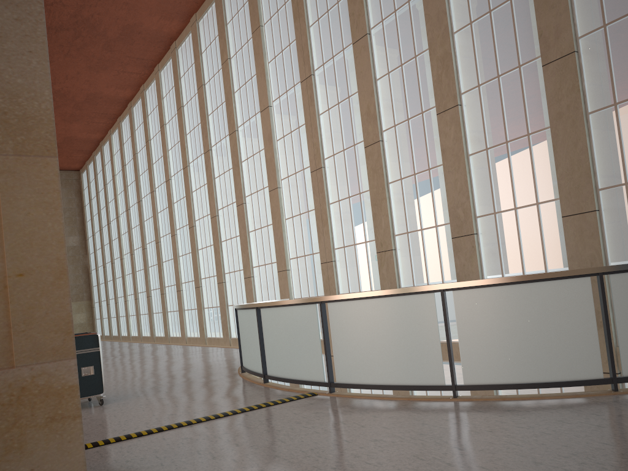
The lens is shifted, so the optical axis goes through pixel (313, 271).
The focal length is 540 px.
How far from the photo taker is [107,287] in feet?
165

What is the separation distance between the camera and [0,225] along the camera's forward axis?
5.26 m

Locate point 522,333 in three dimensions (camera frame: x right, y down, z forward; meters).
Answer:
(3.03, 0.91, 7.88)

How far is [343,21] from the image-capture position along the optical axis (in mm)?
18633

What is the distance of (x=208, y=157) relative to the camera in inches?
1130

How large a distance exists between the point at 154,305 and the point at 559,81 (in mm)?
32444

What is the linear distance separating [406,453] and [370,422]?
5.15ft

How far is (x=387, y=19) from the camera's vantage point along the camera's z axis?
16.8 meters

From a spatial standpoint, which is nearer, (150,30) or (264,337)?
(264,337)

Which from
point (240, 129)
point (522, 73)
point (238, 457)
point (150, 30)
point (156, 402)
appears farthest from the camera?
point (150, 30)

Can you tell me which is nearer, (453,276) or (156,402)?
(156,402)

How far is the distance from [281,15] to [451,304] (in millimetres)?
14032

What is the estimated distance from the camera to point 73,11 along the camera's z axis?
27.4 m

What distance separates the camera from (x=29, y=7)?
219 inches

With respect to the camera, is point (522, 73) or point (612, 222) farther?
point (522, 73)

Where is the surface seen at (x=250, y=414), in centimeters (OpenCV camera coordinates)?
(-104, 234, 885)

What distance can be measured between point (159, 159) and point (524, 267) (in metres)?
28.0

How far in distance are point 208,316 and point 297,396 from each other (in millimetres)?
21565

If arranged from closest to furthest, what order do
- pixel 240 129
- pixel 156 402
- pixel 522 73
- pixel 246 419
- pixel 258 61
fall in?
pixel 246 419
pixel 156 402
pixel 522 73
pixel 258 61
pixel 240 129

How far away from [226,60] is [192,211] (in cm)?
884

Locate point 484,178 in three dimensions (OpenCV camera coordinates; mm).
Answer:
(4466, -2414, 14189)

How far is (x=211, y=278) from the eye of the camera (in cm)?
2989

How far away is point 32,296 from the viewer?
5.33 m
